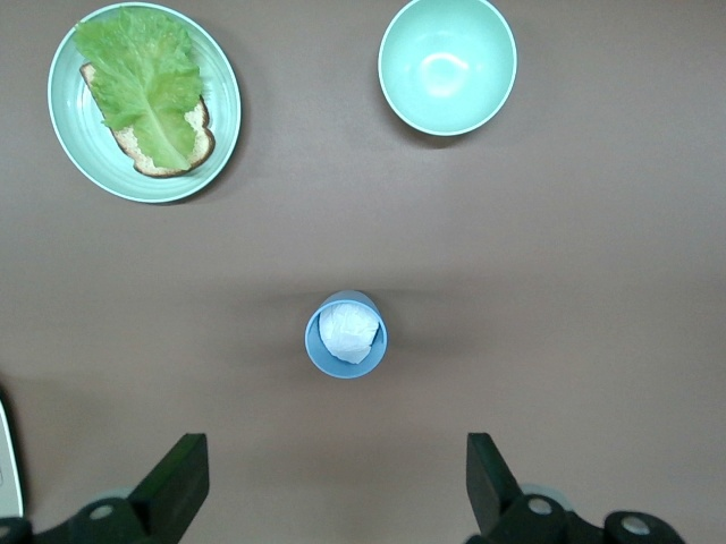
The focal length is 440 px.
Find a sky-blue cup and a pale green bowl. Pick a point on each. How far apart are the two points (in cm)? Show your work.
Sky-blue cup: at (329, 363), depth: about 45.0 cm
Pale green bowl: at (447, 56), depth: about 46.3 cm
Offset across the image: about 34.5 cm
Depth offset = 46.3 - 45.0 = 1.3 cm
Total distance = sqrt(offset across the image^2 + depth offset^2) = sqrt(34.5^2 + 1.3^2) = 34.5 cm
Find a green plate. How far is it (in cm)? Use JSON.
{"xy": [86, 141], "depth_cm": 47.4}
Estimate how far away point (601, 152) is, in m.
0.496
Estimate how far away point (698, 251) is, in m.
0.518
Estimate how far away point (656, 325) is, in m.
0.535
